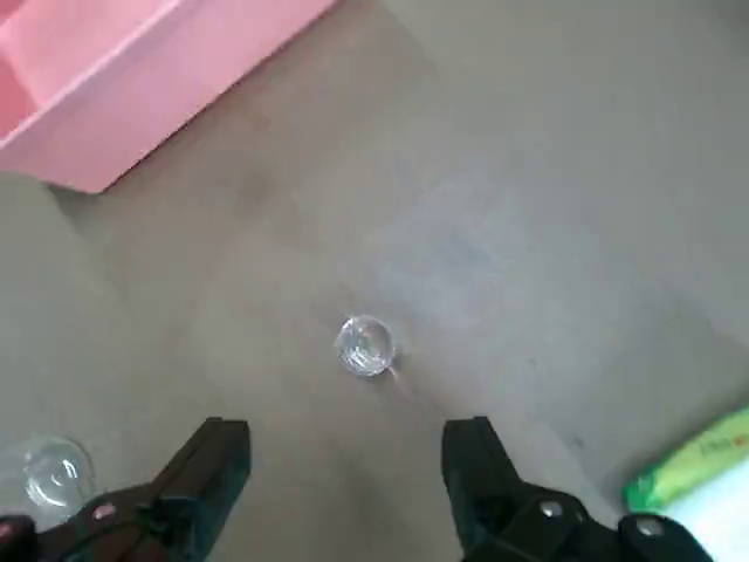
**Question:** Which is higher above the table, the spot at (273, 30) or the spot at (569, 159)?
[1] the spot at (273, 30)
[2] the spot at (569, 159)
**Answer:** [1] the spot at (273, 30)

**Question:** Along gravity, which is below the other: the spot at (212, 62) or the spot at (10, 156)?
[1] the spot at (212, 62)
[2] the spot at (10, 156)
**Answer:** [1] the spot at (212, 62)

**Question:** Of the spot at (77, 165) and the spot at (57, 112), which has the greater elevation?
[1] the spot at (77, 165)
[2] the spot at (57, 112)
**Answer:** [2] the spot at (57, 112)

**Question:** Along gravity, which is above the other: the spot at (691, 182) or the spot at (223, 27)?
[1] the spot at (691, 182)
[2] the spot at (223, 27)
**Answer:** [2] the spot at (223, 27)

